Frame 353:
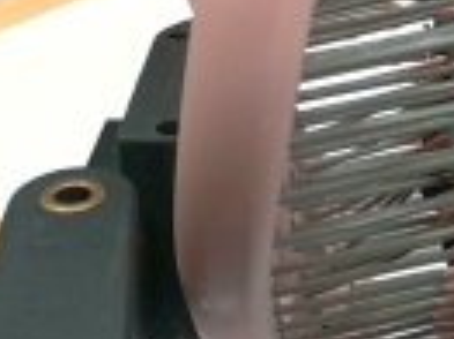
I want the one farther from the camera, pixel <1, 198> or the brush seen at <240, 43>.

Pixel <1, 198>.

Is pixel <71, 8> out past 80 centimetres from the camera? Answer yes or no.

No.

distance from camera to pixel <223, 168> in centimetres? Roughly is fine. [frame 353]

About 6 centimetres.

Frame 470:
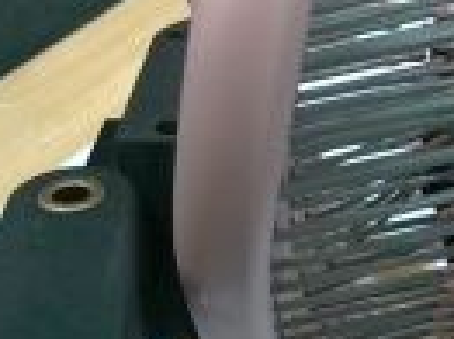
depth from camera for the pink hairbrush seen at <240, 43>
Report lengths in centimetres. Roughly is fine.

About 6 centimetres.

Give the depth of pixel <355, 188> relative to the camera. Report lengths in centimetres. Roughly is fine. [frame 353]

About 8 centimetres.

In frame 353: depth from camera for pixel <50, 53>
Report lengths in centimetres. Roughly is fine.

About 48 centimetres.

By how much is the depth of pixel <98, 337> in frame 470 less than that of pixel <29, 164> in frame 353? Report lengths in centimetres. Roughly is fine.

32 centimetres.

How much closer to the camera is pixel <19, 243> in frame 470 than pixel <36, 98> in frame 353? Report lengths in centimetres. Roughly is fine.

36 centimetres.

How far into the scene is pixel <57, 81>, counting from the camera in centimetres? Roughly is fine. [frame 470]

About 40 centimetres.

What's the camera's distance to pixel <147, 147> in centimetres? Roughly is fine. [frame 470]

About 8 centimetres.

